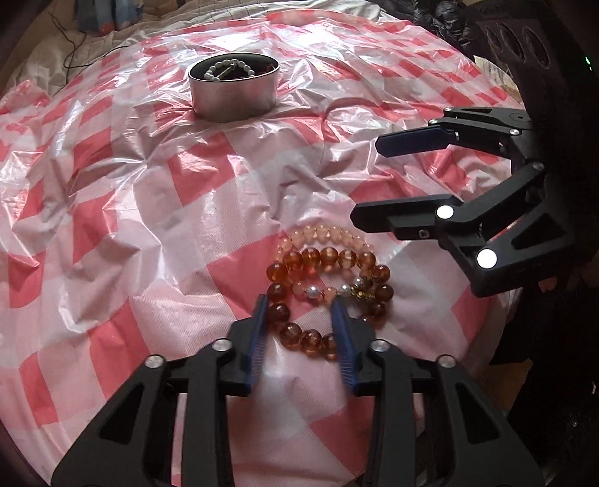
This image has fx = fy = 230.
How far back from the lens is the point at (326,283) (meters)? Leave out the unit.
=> 0.132
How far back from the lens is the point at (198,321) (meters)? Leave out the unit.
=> 0.108
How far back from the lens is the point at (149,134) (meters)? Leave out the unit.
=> 0.182
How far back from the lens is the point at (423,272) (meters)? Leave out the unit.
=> 0.137
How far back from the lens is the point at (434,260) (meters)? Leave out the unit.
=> 0.140
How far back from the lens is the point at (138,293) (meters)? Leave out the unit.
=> 0.112
